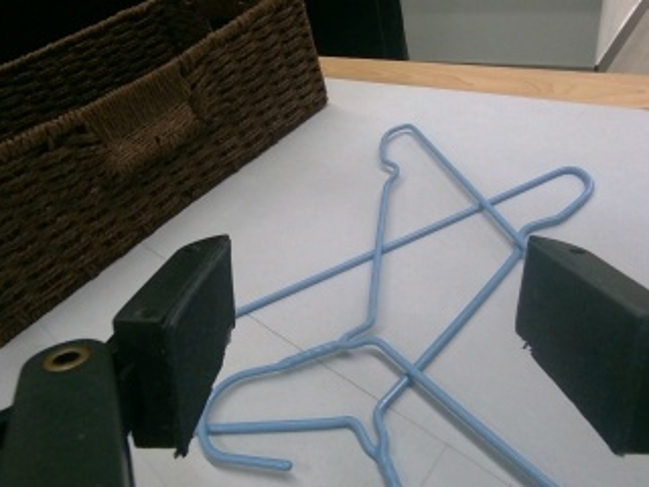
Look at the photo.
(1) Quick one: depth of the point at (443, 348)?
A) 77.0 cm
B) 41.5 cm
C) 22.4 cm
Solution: C) 22.4 cm
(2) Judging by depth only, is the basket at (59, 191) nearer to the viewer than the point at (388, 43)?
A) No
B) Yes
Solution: B) Yes
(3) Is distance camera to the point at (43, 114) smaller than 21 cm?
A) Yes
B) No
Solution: B) No
